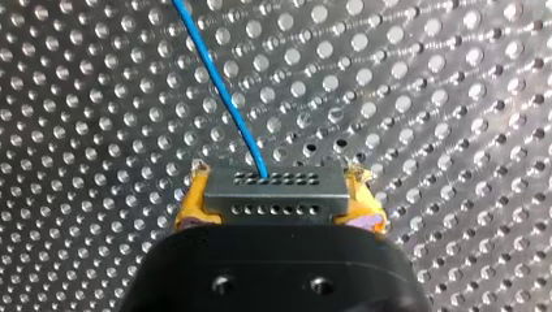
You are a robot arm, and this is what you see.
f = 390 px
1. I'd like the distance from the camera to the spot at (x=263, y=55). Report lengths in cm.
23.9 cm.
2. How far is the spot at (x=451, y=26) from me, looking through this camera (cm)?
21.4 cm.
3. In this picture, how far from the camera is the spot at (x=509, y=278) (cm)?
25.3 cm.
4. How far into the scene is the spot at (x=370, y=120), counting from the camera (cm)?
23.8 cm.
5. Compute the depth of the spot at (x=440, y=50) in camera coordinates. Report lengths in cm.
21.9 cm.
6. At what distance from the camera does the spot at (x=451, y=76) appear (cm)?
22.2 cm.
7. Given 15 cm, is the spot at (x=396, y=177) nearer the camera than that?
No.
